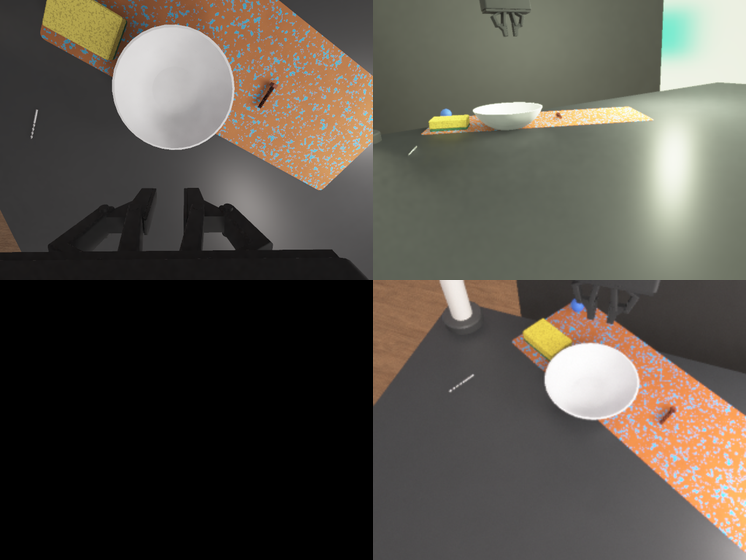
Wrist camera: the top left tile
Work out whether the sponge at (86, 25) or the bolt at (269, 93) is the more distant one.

bolt

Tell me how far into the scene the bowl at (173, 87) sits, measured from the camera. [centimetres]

30.0

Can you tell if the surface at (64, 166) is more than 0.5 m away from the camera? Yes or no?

no

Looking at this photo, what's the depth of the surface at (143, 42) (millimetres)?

245

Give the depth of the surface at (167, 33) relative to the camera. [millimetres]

239

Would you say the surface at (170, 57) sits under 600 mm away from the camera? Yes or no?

yes

